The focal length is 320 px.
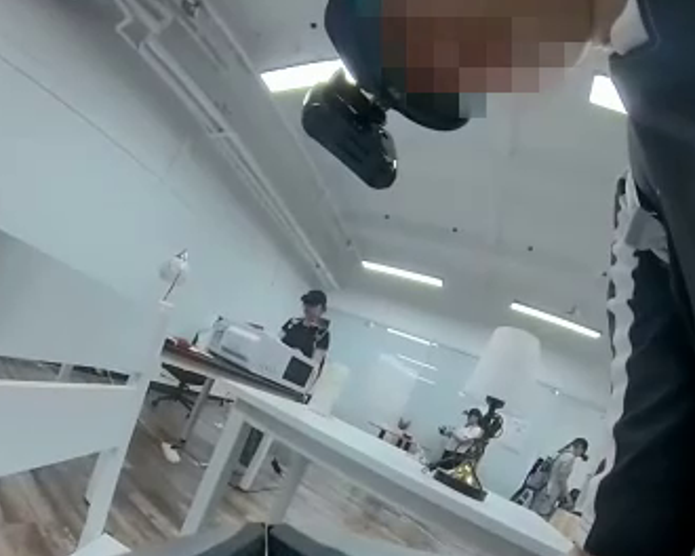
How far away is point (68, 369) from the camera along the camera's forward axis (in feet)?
4.07

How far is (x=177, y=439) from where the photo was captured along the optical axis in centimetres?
197.8

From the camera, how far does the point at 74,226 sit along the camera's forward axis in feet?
7.28

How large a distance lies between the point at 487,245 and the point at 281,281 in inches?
127.08

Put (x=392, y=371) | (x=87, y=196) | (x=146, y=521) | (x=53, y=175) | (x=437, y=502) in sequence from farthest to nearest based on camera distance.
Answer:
(x=392, y=371) > (x=87, y=196) > (x=53, y=175) > (x=146, y=521) > (x=437, y=502)

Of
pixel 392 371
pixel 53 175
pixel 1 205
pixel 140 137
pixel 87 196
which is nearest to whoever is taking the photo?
pixel 1 205

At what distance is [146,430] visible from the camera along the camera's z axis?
1.82 metres

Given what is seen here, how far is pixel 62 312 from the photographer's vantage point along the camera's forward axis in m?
0.23

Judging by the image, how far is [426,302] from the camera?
18.722ft

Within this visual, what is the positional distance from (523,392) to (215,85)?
382.1 cm

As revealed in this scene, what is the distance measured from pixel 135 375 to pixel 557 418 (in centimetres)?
565.8

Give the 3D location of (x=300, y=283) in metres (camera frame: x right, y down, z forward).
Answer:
(-0.857, 0.079, 5.879)

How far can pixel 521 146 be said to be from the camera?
3.18 metres

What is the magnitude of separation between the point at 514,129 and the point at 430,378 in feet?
11.93

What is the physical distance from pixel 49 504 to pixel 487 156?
4.39 metres

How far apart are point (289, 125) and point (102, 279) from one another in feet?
7.69

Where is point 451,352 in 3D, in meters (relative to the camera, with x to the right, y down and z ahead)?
(1.737, 1.153, 5.183)

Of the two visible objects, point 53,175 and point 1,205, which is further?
point 53,175

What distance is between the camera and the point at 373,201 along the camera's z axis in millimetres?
5034

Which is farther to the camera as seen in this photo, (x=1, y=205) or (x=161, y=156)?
(x=161, y=156)

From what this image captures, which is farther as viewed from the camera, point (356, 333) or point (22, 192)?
point (356, 333)

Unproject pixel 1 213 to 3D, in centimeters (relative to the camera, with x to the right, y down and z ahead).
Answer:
(-254.2, -72.8, 161.3)

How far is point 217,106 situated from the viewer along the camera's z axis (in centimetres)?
326.2
